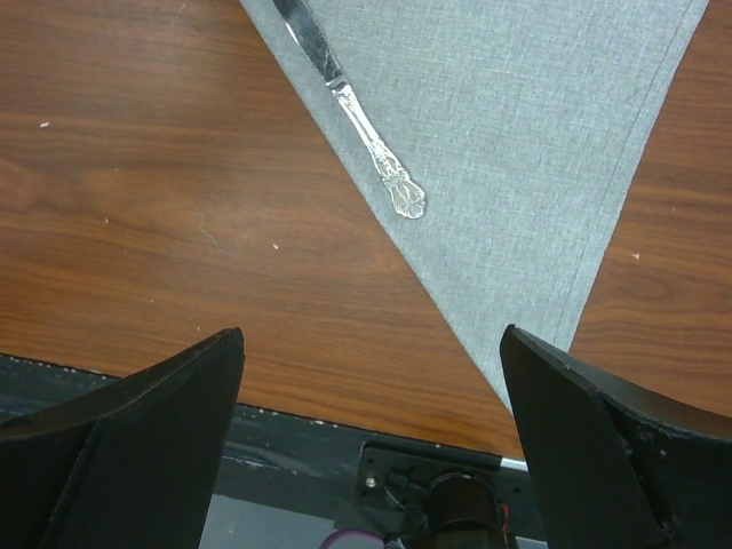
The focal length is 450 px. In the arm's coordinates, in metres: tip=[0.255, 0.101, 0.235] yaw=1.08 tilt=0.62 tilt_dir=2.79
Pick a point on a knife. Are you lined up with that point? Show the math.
Knife: at (407, 195)
Going straight down, the gripper lands at: (401, 231)
Offset right in the image ~ 0.005 m
Offset up in the image ~ 0.029 m
Image right, in the arm's axes = (cos(yaw), sin(yaw)) = (cos(1.08), sin(1.08)) = (0.471, 0.882)
Image up, in the arm's axes = (-sin(yaw), cos(yaw)) = (-0.882, 0.471)
Move = offset right * image right + offset up * image up = 0.005 * (0.471, 0.882) + 0.029 * (-0.882, 0.471) = (-0.023, 0.018) m
Target = tip + move = (0.255, 0.101) + (-0.023, 0.018) = (0.232, 0.119) m
Distance to move = sqrt((-0.023)**2 + 0.018**2) = 0.029 m
Lined up (within 0.02 m)? 0.029 >= 0.02, so no
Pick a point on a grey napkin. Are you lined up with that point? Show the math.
Grey napkin: at (517, 108)
Going straight down, the gripper lands at: (401, 231)
Offset right in the image ~ 0.083 m
Offset up in the image ~ 0.092 m
Image right, in the arm's axes = (cos(yaw), sin(yaw)) = (cos(1.08), sin(1.08)) = (0.471, 0.882)
Image up, in the arm's axes = (-sin(yaw), cos(yaw)) = (-0.882, 0.471)
Move = offset right * image right + offset up * image up = 0.083 * (0.471, 0.882) + 0.092 * (-0.882, 0.471) = (-0.042, 0.117) m
Target = tip + move = (0.255, 0.101) + (-0.042, 0.117) = (0.213, 0.218) m
Distance to move = sqrt((-0.042)**2 + 0.117**2) = 0.124 m
Lined up (within 0.02 m)? 0.124 >= 0.02, so no
